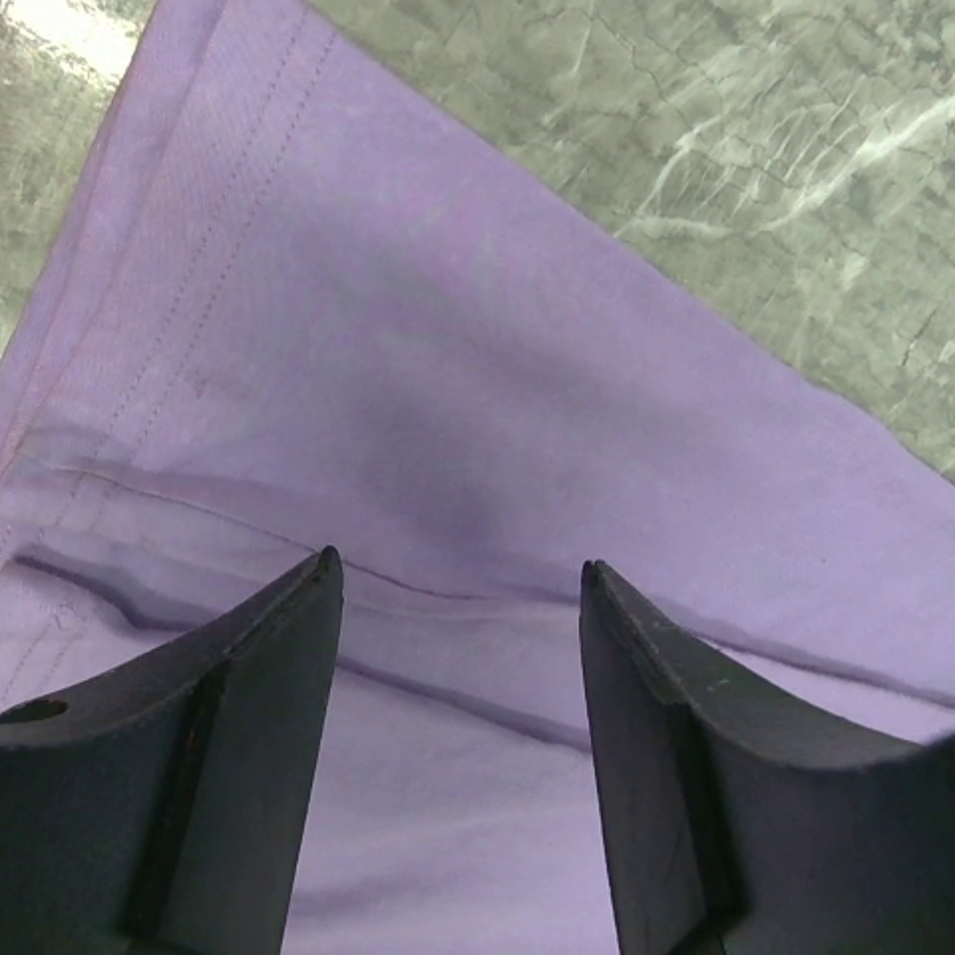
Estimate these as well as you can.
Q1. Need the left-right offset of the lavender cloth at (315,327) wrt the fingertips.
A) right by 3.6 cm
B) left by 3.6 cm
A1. B) left by 3.6 cm

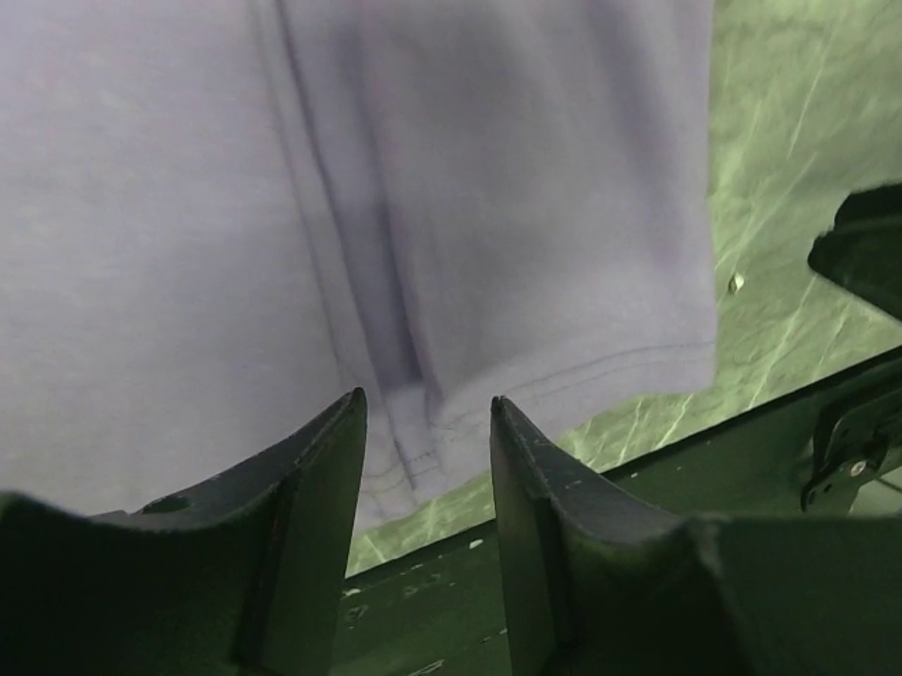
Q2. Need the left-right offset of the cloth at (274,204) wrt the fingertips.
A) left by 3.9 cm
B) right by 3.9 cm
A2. A) left by 3.9 cm

